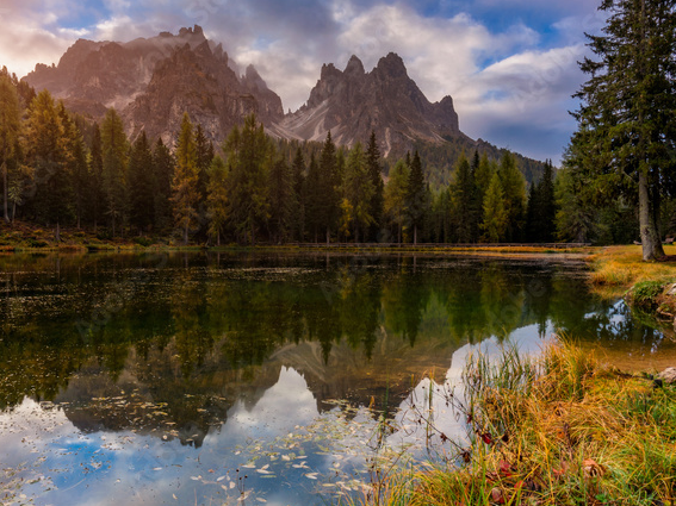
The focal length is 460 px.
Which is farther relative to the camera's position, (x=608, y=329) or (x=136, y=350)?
(x=608, y=329)

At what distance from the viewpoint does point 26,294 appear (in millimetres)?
18620

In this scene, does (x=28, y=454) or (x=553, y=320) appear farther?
(x=553, y=320)

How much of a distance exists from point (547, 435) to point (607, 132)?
2940 centimetres

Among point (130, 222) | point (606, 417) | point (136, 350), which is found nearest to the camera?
point (606, 417)

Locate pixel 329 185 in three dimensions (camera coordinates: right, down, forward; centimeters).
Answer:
(-238, -1127, 7923)

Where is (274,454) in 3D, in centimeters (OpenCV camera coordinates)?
(-97, 293, 653)

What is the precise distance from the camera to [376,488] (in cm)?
467

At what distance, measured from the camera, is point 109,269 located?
32273mm

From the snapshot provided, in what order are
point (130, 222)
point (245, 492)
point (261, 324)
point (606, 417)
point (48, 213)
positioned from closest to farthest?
point (245, 492) < point (606, 417) < point (261, 324) < point (48, 213) < point (130, 222)

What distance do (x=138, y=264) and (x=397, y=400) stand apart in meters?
34.3

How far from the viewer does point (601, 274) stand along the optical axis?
98.5 feet

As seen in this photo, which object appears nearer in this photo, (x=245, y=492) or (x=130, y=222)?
(x=245, y=492)

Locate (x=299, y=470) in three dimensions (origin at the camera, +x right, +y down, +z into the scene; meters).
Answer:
(-0.57, 2.93, 6.09)

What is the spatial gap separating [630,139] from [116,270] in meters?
34.4

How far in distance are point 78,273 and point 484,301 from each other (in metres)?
25.0

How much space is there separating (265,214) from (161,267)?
122ft

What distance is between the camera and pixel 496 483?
16.2ft

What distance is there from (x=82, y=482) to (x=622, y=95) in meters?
35.4

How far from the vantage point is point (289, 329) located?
1490 cm

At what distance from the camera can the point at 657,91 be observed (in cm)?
3127

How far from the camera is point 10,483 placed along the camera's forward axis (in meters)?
5.08

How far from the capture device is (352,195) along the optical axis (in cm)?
8078
